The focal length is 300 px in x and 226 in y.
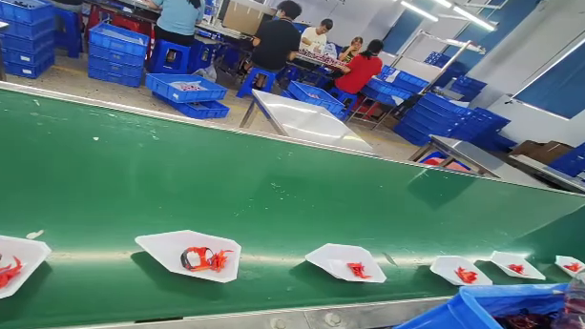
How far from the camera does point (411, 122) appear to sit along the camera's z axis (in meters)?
4.47

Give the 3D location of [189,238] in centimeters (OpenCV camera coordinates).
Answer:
(-12.7, 12.1, 34.2)

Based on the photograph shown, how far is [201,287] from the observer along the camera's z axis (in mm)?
314

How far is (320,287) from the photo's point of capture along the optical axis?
0.40 meters

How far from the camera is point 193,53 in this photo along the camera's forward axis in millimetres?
3165

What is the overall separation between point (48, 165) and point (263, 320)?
410mm

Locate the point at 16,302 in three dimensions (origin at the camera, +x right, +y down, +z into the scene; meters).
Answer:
(-0.268, 0.176, 0.234)

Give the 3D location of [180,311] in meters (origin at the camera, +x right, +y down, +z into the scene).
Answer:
(-0.121, 0.210, 0.285)

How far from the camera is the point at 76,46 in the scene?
95.24 inches

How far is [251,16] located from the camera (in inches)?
113.68

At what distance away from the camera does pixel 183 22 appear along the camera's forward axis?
95.66 inches

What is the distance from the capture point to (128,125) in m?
0.58

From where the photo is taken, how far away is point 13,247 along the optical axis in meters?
0.24
